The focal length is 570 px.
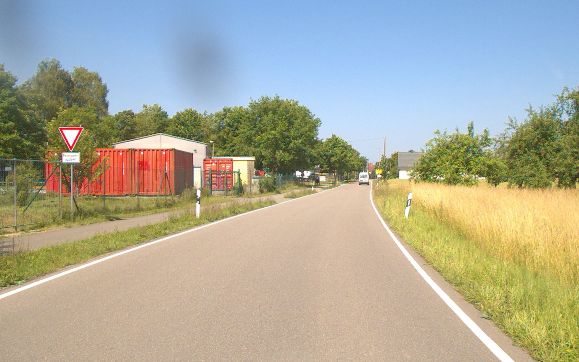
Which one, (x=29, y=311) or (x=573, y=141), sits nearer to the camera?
(x=29, y=311)

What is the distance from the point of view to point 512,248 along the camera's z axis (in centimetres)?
1177

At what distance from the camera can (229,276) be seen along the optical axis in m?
8.78

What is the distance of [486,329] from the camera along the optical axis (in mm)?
5696

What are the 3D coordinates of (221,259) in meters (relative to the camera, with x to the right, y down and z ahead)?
(-1.27, 1.39, 10.62)

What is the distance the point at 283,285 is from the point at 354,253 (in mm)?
3687

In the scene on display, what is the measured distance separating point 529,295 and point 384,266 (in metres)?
3.56

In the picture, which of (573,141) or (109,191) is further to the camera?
(573,141)

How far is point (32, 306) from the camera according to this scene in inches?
264

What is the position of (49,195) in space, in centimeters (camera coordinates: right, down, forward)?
(-1345, 75, 3216)

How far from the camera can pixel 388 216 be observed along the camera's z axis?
800 inches

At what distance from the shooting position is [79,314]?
6.37 metres

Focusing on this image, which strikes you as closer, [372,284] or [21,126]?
[372,284]

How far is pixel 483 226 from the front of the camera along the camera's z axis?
1478 cm

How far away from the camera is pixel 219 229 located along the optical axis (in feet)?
54.3

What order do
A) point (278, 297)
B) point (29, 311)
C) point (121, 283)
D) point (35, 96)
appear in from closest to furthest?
point (29, 311), point (278, 297), point (121, 283), point (35, 96)

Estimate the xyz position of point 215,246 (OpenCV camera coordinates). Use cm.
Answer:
(-165, 138, 1263)

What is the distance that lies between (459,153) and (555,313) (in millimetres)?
37211

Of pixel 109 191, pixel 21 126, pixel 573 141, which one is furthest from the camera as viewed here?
pixel 21 126

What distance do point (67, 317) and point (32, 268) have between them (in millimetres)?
2997

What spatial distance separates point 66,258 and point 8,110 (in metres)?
68.7

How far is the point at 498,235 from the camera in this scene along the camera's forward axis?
1298 centimetres

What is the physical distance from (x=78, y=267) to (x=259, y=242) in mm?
4807
